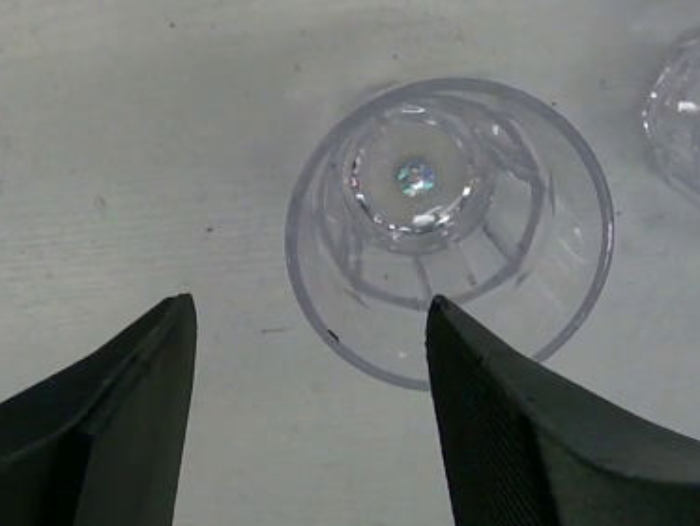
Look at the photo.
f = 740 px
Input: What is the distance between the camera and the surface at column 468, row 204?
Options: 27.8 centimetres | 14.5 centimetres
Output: 27.8 centimetres
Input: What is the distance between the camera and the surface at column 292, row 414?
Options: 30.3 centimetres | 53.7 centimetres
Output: 30.3 centimetres
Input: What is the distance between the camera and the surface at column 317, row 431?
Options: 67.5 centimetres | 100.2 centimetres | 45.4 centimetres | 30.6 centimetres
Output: 30.6 centimetres
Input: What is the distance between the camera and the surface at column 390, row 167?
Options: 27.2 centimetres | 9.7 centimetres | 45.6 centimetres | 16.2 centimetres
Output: 27.2 centimetres
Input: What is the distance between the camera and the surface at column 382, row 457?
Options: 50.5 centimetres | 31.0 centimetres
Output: 31.0 centimetres
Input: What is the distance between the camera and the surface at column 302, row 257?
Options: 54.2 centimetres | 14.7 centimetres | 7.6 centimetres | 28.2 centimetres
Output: 28.2 centimetres
